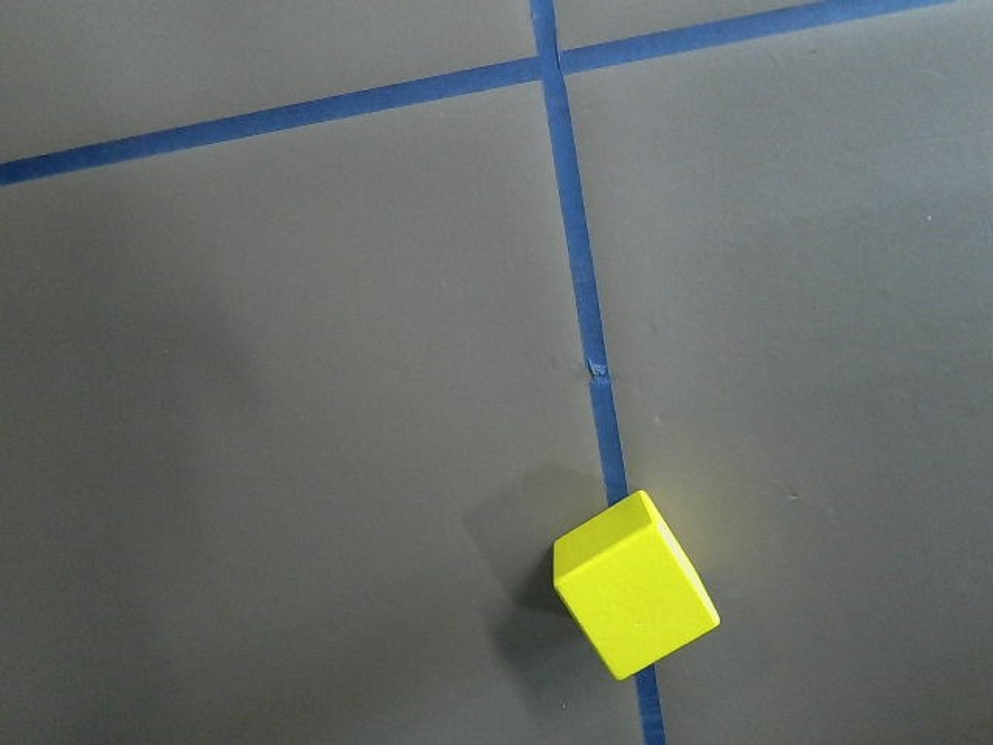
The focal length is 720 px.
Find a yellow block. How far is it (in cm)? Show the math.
Pixel: (629, 582)
Endpoints: (589, 520), (669, 651)
Span in the image = √((669 - 589)² + (651 - 520)²) = 153 px
True span ≈ 6.3 cm
Distance = focal length × true span / span in the image = 720 × 6.3 / 153 = 29.6 cm
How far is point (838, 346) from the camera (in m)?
0.313
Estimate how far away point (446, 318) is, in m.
0.323
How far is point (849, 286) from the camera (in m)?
0.310
